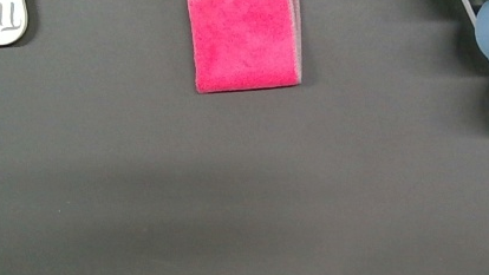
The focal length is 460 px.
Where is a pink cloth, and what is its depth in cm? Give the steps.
Location: (246, 20)
Edge pixels: (193, 38), (299, 30)
Span in pixels = sqrt((299 - 193)^2 + (38 - 30)^2) = 106 px
Actual span: about 12.0 cm
Depth = focal length * actual span / span in pixels = 460 * 12.0 / 106 = 52.1 cm
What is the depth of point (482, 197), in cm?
56.8
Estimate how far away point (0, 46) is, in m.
0.536
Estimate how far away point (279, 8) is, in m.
0.507
